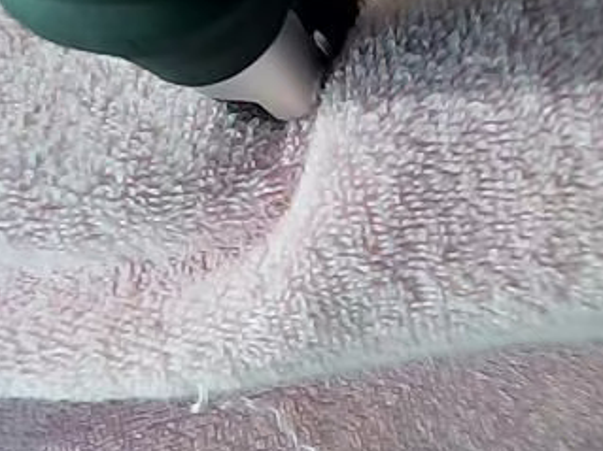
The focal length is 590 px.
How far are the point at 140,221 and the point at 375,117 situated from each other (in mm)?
43

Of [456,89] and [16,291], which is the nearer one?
[456,89]

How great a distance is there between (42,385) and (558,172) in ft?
0.330

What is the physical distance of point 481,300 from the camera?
0.293 ft

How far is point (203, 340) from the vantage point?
0.332ft

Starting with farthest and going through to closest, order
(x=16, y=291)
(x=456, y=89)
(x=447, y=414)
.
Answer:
1. (x=447, y=414)
2. (x=16, y=291)
3. (x=456, y=89)

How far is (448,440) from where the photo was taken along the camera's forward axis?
0.458 feet

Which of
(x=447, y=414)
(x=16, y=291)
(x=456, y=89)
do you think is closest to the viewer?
(x=456, y=89)

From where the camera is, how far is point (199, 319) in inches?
4.00

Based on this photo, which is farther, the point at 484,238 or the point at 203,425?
the point at 203,425

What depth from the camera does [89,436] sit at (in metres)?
0.145

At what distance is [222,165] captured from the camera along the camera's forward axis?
0.317 feet

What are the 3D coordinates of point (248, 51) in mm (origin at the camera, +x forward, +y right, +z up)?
(77, -7, 22)

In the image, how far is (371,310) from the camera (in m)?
0.090

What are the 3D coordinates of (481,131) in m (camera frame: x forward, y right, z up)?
(0.085, 0.026, 0.014)

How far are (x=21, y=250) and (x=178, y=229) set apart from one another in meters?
0.028

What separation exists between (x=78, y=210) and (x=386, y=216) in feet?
0.166

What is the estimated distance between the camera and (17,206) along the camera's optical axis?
10.3cm

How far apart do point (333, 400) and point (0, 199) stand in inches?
3.16

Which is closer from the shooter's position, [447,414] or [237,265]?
[237,265]

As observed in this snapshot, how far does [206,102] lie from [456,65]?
0.039 meters

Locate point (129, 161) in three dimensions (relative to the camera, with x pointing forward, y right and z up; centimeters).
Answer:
(9.9, -2.7, 1.0)

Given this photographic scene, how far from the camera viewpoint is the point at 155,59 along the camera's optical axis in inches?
2.83
